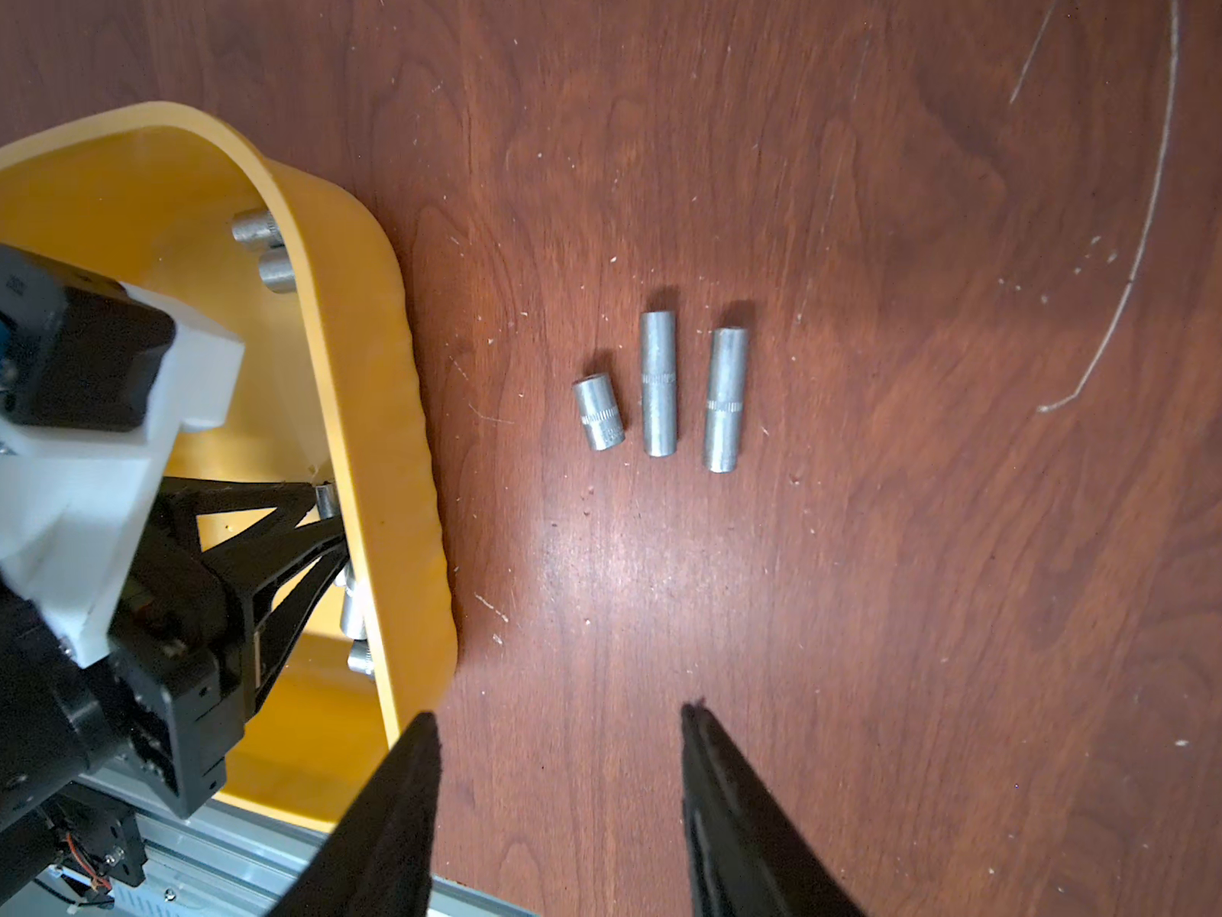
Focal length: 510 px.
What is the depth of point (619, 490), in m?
0.199
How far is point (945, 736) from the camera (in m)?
0.183
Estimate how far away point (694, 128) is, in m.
0.160
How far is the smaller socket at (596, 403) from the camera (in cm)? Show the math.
Physical span ≈ 2.4 cm
Edges: (588, 376), (609, 447)
Apparent span = √((609 - 588)² + (447 - 376)²) = 74 px
Distance from the camera = focal length · physical span / apparent span = 510 · 2.4 / 74 = 16.5 cm
